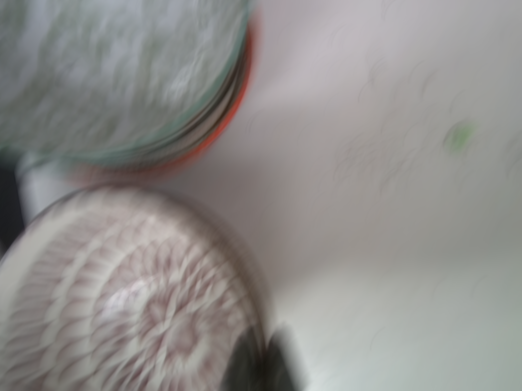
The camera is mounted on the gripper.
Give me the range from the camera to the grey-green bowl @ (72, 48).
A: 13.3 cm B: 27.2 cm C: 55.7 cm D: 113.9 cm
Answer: A
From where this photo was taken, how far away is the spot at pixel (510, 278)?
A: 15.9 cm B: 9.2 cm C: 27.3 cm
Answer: A
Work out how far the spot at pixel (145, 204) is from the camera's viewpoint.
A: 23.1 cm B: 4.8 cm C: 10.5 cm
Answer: C
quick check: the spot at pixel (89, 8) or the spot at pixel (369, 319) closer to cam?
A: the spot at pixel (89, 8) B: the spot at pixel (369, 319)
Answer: A
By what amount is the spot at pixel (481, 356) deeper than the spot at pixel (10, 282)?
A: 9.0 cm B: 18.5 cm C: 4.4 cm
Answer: C
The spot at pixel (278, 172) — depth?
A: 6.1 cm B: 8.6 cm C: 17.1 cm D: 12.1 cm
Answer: C
